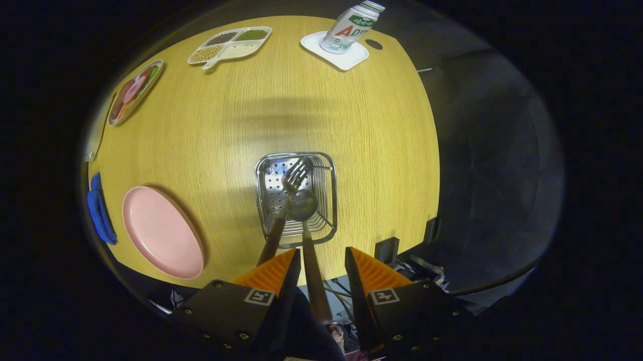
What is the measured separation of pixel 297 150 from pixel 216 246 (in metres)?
0.236

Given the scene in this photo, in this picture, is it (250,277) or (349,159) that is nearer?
(250,277)

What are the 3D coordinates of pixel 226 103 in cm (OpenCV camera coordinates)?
(-16.3, -16.0, 20.1)

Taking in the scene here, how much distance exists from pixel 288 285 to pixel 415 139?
1.370 ft

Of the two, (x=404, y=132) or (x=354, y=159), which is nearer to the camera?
(x=354, y=159)

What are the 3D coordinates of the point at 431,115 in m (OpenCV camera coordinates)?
(0.317, -0.249, 0.374)

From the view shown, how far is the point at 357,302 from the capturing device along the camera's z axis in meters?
0.066

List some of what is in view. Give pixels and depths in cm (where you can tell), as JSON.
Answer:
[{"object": "bottle", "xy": [351, 24]}, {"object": "pink plate", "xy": [161, 230]}, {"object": "fork", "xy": [295, 175], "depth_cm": 24.3}, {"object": "white coaster", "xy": [346, 60]}, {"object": "wire cutlery holder", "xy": [329, 168]}, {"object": "spoon", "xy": [302, 204]}]

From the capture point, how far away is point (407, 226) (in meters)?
0.374

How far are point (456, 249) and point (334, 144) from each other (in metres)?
0.979

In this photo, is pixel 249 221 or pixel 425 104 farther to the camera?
pixel 425 104

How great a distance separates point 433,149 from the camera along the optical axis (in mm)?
380

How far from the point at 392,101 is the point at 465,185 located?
0.488 m

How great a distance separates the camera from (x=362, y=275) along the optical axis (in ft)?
0.294

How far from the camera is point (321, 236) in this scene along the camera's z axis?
286 millimetres

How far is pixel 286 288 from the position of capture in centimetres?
7.9

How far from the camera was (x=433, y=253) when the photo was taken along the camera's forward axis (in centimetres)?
88.9

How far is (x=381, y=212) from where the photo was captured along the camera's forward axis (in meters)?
0.332
